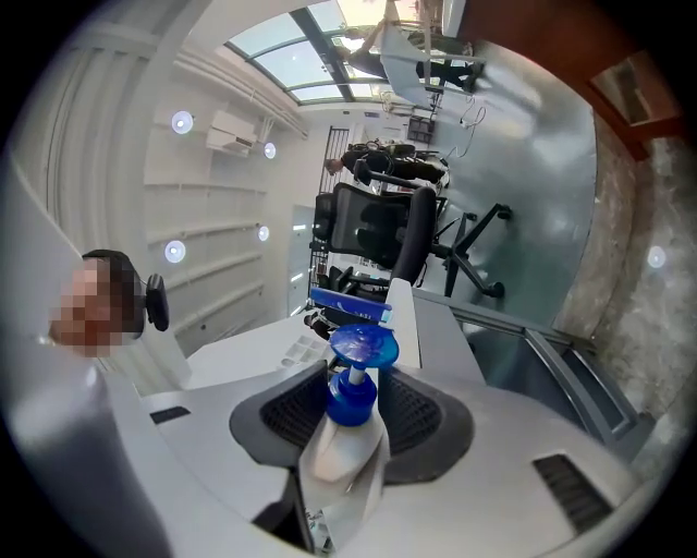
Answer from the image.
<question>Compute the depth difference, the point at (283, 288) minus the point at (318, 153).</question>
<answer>2.29 m</answer>
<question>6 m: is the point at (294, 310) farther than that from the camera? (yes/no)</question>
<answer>yes</answer>
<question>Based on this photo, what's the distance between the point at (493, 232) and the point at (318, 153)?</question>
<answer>6.65 m</answer>
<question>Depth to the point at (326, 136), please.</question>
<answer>4.77 m</answer>
